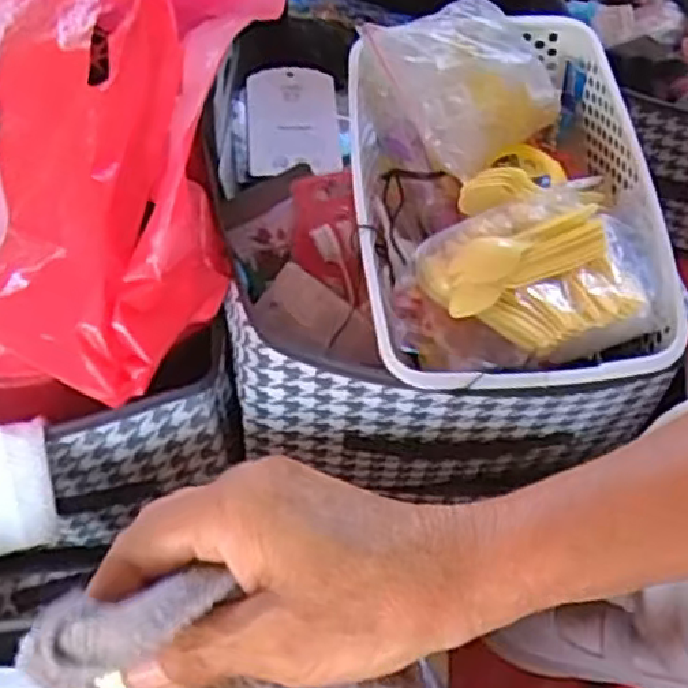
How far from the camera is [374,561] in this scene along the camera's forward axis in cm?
26.3

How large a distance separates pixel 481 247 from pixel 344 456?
18.1 centimetres

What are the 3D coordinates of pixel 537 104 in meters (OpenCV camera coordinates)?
(0.143, -0.177, 0.608)

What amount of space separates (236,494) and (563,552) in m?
0.103

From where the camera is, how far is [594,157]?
0.643 metres

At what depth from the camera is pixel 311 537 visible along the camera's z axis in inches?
10.45

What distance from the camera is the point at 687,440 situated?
28.9 cm

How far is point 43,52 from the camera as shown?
0.526m

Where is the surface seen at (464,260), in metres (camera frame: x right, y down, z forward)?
(0.077, -0.053, 0.528)

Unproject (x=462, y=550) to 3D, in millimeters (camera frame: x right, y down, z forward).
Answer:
(38, 62, 270)

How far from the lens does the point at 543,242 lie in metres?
0.535

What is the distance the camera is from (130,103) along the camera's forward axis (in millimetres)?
461

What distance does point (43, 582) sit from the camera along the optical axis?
76.4cm

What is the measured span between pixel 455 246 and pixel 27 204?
252 mm

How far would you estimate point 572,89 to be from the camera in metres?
0.645

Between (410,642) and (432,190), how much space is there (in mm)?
418

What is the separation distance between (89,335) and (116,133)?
10.3cm

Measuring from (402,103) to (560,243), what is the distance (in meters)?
0.161
